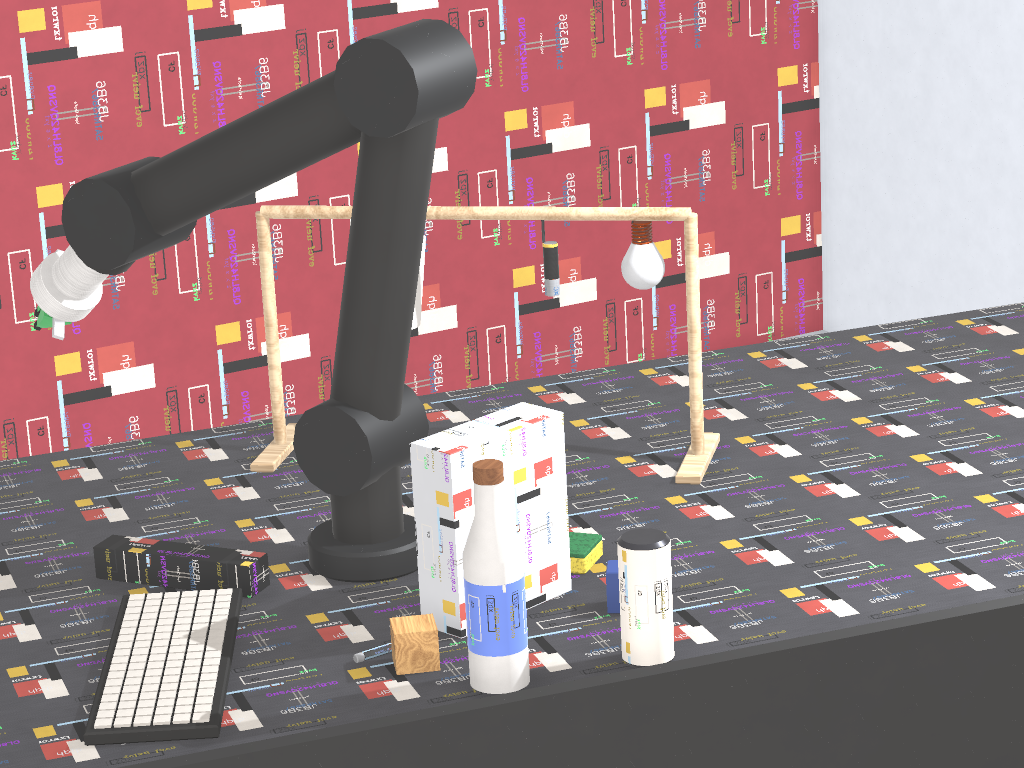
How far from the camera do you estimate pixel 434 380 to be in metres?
6.476

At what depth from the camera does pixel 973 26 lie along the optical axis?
20.308 ft

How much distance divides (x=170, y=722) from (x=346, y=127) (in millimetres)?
656

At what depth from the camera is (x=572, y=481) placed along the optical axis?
3255 millimetres

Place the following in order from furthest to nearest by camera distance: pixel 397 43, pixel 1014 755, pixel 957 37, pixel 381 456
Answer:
pixel 957 37 → pixel 381 456 → pixel 397 43 → pixel 1014 755

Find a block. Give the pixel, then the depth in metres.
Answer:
(415, 644), 2.722 metres

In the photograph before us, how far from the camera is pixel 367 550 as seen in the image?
2.971m

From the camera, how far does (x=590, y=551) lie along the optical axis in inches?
117.06

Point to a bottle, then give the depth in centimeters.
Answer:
(494, 589), 263.9 centimeters

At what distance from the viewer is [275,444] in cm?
340.8

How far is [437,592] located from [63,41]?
328.5cm

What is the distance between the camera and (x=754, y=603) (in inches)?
112.64

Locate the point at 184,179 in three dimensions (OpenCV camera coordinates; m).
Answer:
(-0.357, -0.223, 2.942)

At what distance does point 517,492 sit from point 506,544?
0.200 metres

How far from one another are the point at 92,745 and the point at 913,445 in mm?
1178

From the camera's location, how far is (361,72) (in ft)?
9.125

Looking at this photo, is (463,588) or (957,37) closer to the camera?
(463,588)

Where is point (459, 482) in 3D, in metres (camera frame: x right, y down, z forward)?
(-0.054, 0.101, 2.765)

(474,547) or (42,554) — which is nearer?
(474,547)
